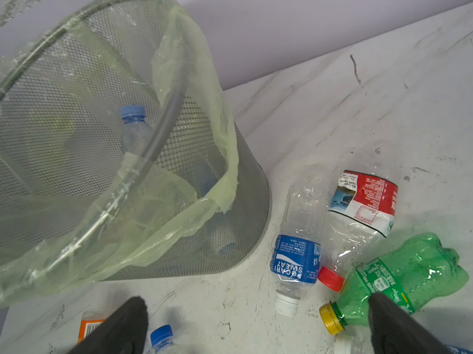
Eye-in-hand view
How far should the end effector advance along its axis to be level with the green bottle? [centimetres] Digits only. 12
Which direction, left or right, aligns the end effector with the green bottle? right
